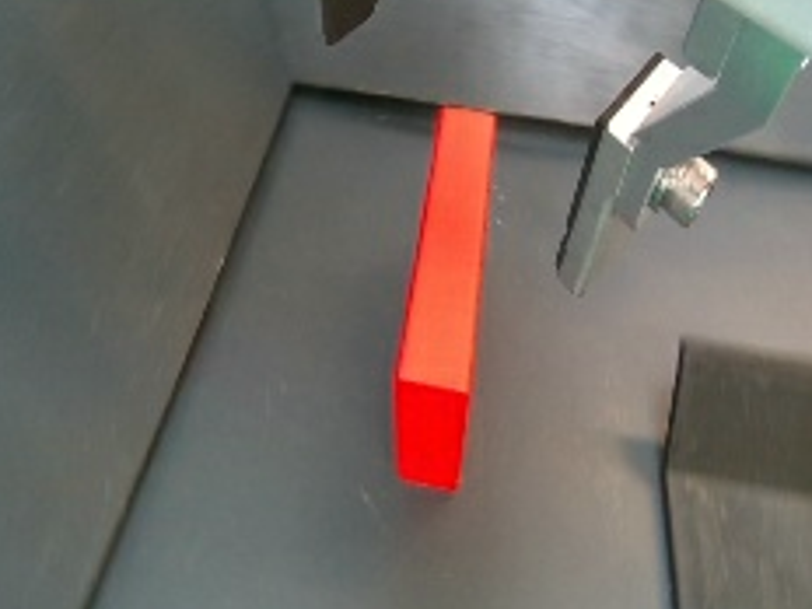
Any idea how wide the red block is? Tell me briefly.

Something like 0.02 meters.

